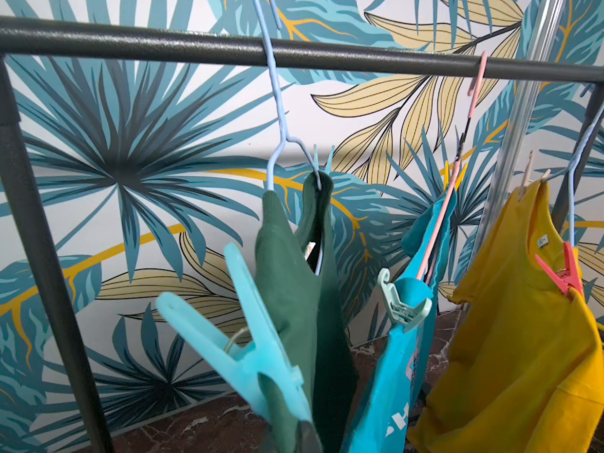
Prompt: Under 40 cm from the camera, the surface at (519, 108)? Answer in JSON.
Response: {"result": false}

Prompt: Would you say the surface at (209, 137) or the surface at (56, 67) is farther from the camera? Answer in JSON.
Response: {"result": "surface at (209, 137)"}

Prompt: Estimate the camera's range to the surface at (27, 92). I need it in centimetres. Answer in JSON.
Response: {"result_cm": 41.6}

Prompt: The surface at (171, 428) vs the surface at (78, 334): is the first one nearer the camera? Answer in JSON.
Response: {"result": false}

Prompt: How far is the surface at (603, 97) from where the picture was taken in centimetres? Answer in JSON.
Response: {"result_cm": 37.8}

Prompt: In three-dimensional space, how far apart are the surface at (78, 334) and the surface at (603, 97) in centimetres? Answer in JSON.
Response: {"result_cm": 54.9}

